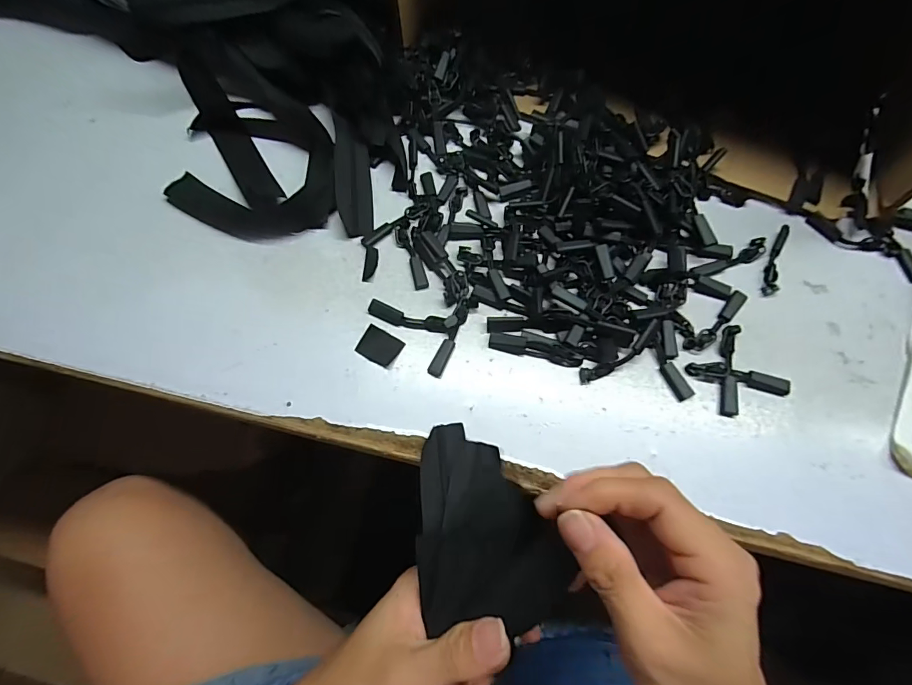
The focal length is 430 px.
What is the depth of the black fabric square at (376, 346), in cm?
27.4
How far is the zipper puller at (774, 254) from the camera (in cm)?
29.2
